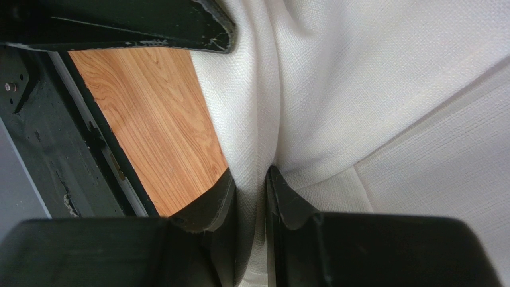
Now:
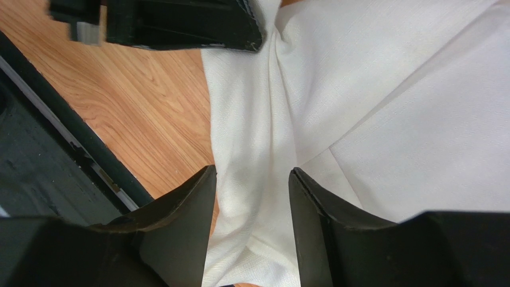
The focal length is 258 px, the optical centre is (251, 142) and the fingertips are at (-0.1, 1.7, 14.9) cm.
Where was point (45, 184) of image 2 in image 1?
[61, 159]
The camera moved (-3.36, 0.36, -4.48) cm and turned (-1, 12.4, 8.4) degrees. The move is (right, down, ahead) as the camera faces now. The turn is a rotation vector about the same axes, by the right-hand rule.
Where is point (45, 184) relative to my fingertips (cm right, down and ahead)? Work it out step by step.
Match in image 1: (61, 159)
Lens distortion: small
With the camera's turn undone = (61, 159) rotated by (1, -12.4, -8.4) degrees = (-37, 196)
Disparity in x = -37 − 45 = -82 px
Pixels from centre = -37 − 251 = -288 px
Depth = (focal length × move right − pixels from centre × move ahead) / disparity = (258 × (-3.36) − (-288) × (-4.48)) / (-82) = (-866.88 − 1290.24) / (-82) = -2157.12 / (-82) = 26.3 cm
Right of the camera ≈ -21.4 cm
Down from the camera ≈ 4.3 cm
From the fingertips = (right, down, depth) − fingertips = (-21.4, 4.3, 26.3) − (-0.1, 1.7, 14.9) = (-21.3, 2.6, 11.4) cm
Between the fingers? no
